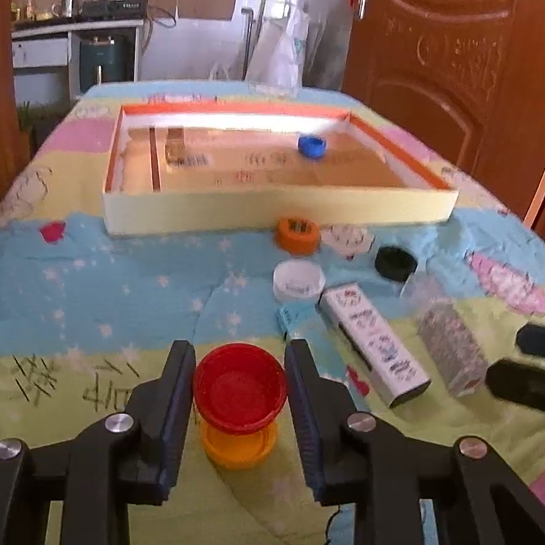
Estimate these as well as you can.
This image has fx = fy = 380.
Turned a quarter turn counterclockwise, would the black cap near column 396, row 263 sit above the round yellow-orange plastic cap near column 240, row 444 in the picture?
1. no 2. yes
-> 2
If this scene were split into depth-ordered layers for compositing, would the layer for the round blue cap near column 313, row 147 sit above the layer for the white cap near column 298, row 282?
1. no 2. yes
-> 1
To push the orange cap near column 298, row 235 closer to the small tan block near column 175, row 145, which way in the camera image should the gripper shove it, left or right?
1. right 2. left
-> 2
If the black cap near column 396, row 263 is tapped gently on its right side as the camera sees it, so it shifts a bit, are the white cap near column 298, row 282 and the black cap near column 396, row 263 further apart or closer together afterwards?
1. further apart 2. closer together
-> 2
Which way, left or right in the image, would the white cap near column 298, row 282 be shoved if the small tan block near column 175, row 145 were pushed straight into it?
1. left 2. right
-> 2
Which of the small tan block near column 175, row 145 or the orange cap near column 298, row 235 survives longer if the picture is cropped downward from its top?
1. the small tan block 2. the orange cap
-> 2
